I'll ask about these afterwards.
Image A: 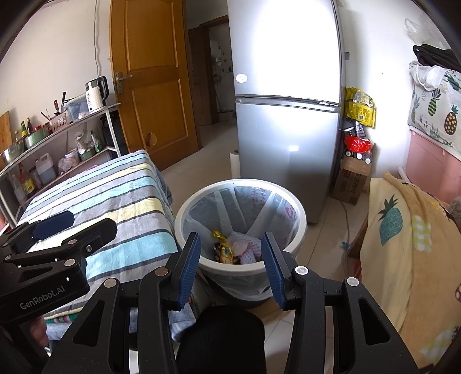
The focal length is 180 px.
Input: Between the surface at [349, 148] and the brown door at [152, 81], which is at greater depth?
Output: The brown door at [152, 81]
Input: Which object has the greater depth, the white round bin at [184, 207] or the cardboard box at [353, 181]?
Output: The cardboard box
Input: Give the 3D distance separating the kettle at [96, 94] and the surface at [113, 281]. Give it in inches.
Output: 50.0 inches
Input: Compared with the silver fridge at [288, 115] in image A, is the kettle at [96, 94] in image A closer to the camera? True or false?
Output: False
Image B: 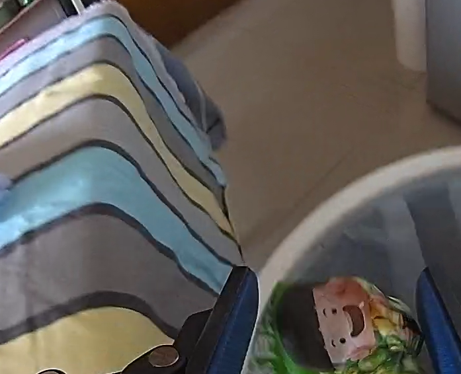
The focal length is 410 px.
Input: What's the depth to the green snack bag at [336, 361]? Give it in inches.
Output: 3.8 inches
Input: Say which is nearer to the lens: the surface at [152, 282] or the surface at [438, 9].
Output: The surface at [152, 282]
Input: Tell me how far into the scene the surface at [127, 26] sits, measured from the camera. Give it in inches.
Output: 15.5 inches
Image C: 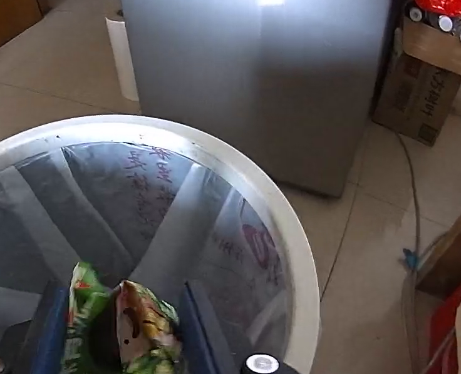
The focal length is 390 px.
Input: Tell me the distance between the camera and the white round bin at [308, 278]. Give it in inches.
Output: 6.6 inches
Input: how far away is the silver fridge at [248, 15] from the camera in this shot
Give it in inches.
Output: 22.3 inches
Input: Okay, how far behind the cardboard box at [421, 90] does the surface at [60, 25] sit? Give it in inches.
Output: 21.8 inches
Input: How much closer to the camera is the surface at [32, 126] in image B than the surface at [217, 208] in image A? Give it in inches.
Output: 6.0 inches
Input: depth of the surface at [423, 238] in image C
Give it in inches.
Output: 29.5 inches
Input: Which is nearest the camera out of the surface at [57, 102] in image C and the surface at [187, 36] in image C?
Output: The surface at [187, 36] in image C
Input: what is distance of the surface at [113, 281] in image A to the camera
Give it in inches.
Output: 2.5 inches
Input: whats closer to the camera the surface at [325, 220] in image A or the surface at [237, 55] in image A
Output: The surface at [237, 55] in image A
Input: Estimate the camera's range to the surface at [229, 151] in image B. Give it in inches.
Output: 36.6 inches
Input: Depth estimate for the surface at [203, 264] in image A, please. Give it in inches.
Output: 9.3 inches
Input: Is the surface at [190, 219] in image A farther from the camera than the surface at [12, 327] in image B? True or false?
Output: True
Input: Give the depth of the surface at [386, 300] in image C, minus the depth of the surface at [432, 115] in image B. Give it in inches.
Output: -4.9 inches
